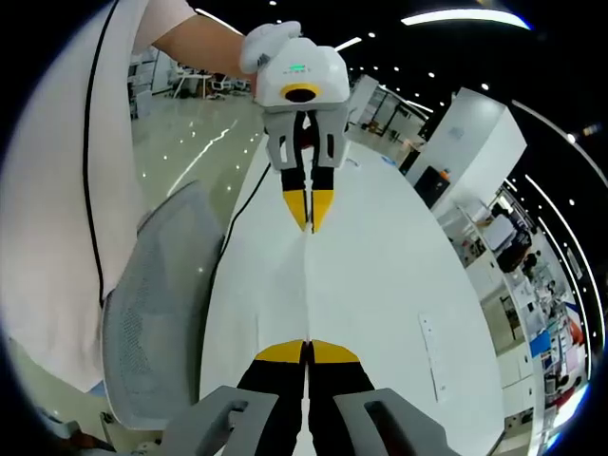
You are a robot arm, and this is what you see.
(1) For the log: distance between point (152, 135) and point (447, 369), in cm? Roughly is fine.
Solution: 453 cm
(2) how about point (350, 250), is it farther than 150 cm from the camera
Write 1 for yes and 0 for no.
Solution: 0
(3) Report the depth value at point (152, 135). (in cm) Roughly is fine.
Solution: 248 cm
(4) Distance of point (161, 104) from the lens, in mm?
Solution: 3386 mm
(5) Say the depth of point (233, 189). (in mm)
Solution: 2313 mm
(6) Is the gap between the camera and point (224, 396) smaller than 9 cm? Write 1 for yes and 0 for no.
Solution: 1
